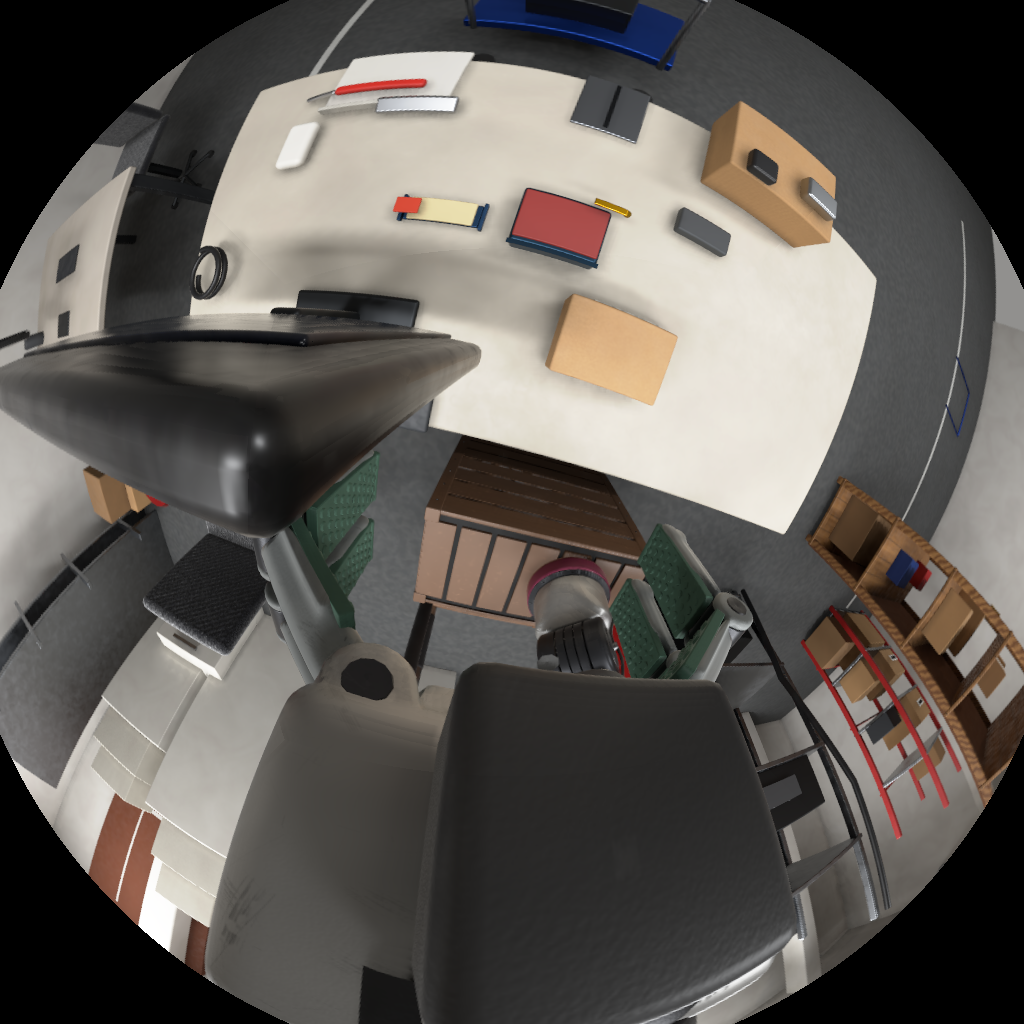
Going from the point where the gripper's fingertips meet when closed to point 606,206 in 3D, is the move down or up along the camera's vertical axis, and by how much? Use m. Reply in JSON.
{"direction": "up", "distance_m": 0.522}

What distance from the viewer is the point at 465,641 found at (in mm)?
2087

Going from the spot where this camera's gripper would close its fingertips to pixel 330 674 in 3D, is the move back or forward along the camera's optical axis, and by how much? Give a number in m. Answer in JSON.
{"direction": "back", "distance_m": 0.094}

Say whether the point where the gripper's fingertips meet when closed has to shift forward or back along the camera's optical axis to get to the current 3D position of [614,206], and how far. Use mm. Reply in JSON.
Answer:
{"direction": "forward", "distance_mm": 244}

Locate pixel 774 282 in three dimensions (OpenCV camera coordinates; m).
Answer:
(0.589, -0.515, 0.463)

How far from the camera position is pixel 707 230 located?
0.413 m

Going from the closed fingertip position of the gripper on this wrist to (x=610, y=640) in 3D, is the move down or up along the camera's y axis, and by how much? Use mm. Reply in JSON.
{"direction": "down", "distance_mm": 207}

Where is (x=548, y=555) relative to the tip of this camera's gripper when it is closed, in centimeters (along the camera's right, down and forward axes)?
(7.6, 7.7, 54.5)

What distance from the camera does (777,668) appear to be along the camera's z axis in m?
1.186

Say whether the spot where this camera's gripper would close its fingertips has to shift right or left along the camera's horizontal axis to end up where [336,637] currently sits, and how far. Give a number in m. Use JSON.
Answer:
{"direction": "left", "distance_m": 0.032}

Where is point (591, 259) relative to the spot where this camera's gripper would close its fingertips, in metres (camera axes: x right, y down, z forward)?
(0.138, -0.447, 0.319)

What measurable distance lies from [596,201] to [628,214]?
5.9 cm

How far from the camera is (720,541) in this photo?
169.8 centimetres

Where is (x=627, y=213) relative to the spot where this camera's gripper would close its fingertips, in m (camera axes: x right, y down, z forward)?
(0.196, -0.515, 0.249)

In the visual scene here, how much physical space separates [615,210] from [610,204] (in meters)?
0.014

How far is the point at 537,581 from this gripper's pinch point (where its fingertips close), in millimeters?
546

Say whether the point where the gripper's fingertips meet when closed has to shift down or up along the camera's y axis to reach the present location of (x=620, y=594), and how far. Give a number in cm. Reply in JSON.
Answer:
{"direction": "down", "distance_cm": 2.6}

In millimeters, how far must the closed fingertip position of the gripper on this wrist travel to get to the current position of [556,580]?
532

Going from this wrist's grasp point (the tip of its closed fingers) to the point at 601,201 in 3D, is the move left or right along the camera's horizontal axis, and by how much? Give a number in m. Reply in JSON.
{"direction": "right", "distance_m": 0.150}
